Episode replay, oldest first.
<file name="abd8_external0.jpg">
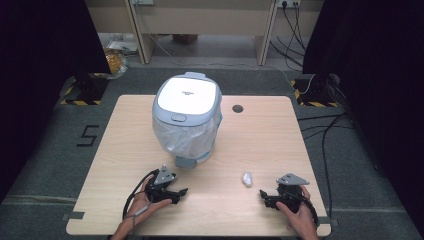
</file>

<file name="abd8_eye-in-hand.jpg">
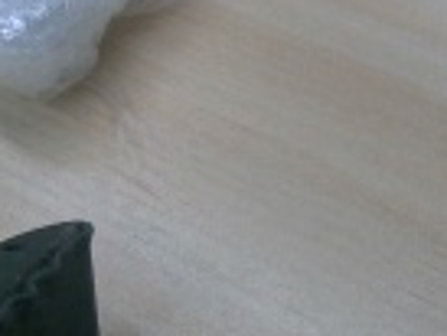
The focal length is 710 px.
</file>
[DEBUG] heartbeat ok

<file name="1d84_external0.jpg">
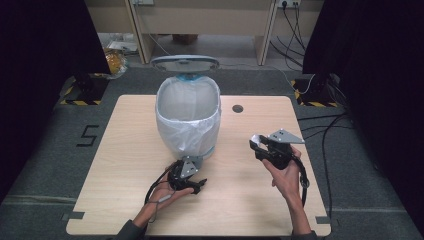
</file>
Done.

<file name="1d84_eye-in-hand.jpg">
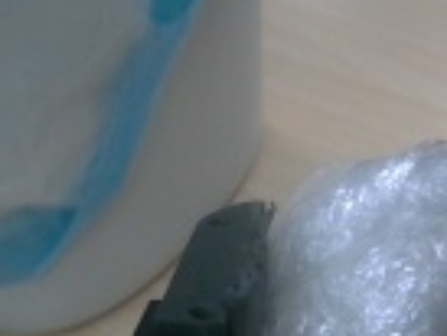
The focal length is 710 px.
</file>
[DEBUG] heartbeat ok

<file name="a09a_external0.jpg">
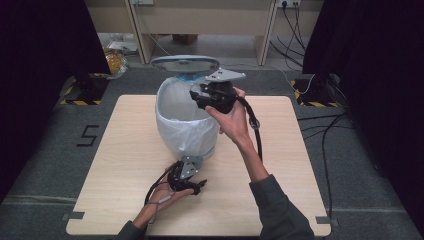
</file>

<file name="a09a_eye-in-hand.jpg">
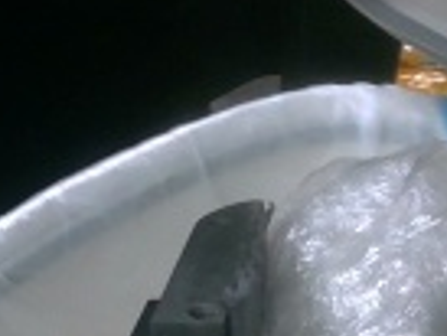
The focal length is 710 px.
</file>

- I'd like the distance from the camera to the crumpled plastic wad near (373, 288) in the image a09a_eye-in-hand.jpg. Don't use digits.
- Nine centimetres.
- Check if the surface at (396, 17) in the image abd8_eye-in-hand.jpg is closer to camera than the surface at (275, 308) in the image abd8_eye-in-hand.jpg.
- No.
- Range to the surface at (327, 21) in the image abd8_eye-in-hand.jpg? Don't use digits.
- Fourteen centimetres.
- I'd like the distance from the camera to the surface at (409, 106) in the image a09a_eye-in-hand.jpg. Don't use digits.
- Twenty-five centimetres.
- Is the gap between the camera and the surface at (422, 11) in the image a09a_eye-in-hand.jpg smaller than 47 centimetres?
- Yes.
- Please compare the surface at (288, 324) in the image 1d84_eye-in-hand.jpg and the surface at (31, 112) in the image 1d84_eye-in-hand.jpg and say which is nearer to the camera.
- The surface at (288, 324) in the image 1d84_eye-in-hand.jpg.
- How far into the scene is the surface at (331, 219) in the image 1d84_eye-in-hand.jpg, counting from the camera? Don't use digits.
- Eleven centimetres.
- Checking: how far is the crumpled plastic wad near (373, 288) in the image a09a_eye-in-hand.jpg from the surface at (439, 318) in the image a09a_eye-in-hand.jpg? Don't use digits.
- One centimetre.
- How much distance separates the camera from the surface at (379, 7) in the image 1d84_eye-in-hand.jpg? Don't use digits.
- Forty-five centimetres.
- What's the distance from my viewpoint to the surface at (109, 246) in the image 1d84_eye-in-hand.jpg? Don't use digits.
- Twenty-seven centimetres.
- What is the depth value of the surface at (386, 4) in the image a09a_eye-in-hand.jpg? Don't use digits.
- Twenty-four centimetres.
